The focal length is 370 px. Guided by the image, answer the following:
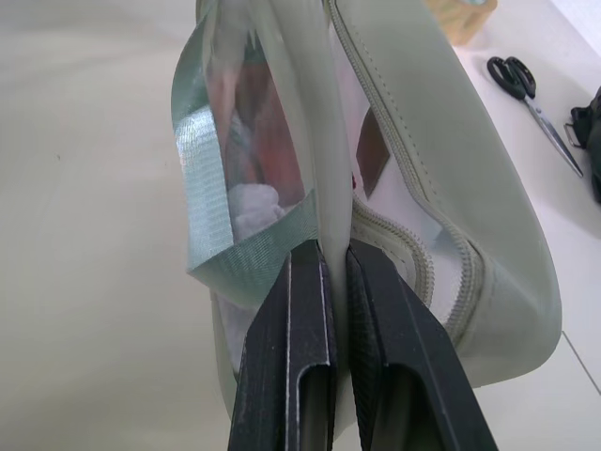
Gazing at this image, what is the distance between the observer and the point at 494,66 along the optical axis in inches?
17.23

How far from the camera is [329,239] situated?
0.09 meters

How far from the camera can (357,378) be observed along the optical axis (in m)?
0.07

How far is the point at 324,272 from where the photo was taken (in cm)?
7.6

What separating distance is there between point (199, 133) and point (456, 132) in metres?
0.13

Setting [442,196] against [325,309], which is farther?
[442,196]

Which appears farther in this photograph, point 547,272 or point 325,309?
point 547,272

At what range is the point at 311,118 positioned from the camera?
0.10m

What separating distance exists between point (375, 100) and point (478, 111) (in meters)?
0.04

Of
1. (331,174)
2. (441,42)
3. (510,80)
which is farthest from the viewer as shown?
(510,80)

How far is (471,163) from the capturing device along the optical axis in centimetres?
12.0

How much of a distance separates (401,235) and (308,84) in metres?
0.05

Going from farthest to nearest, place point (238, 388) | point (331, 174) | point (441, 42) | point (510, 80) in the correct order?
point (510, 80), point (441, 42), point (331, 174), point (238, 388)

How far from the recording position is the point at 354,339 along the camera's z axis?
73 millimetres

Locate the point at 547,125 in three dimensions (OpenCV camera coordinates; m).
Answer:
(0.282, -0.111, 0.412)

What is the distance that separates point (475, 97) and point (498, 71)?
372mm

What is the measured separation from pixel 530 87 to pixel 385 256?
468mm

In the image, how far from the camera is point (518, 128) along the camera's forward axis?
0.40m

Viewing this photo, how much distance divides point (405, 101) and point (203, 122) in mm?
111

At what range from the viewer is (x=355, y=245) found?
85 mm

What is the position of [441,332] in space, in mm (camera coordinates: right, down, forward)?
(25, 18, 64)

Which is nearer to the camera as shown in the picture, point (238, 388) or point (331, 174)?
point (238, 388)

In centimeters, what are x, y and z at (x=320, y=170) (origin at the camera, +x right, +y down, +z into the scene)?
(0.6, -1.4, 9.5)
